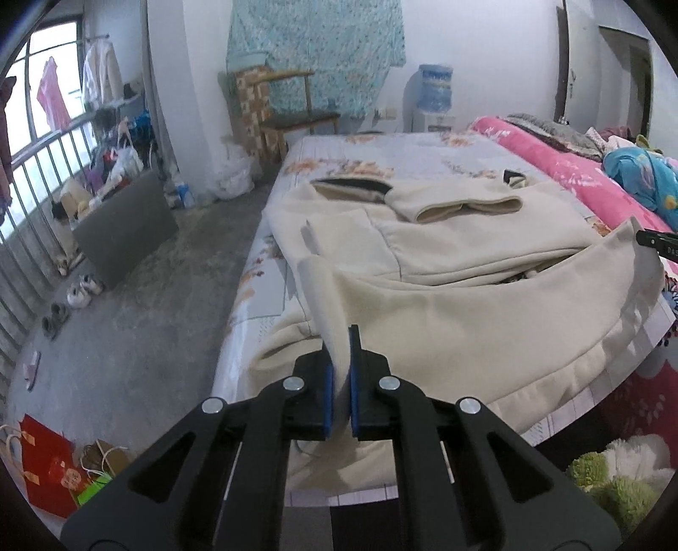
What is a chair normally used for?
Sitting on
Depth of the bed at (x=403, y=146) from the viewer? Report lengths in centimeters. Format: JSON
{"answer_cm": 57.2}
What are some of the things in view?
Cream garment, bed, water bottle, chair, shoes, bags, gripper
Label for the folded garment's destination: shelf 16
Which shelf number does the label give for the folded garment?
The label gives shelf 16.
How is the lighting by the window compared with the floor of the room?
The window is very bright, while the floor is much dimmer.
